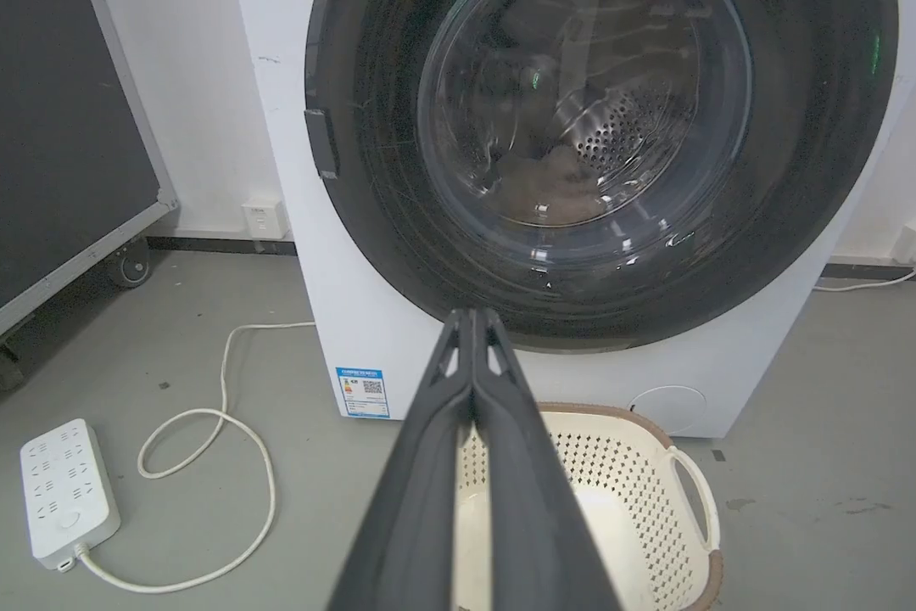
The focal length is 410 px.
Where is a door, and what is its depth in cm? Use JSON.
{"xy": [413, 246], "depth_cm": 43.9}
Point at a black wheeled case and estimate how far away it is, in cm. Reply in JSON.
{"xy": [31, 170], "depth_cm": 69.5}
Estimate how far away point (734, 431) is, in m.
0.682
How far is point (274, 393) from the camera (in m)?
0.736
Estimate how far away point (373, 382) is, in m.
0.604
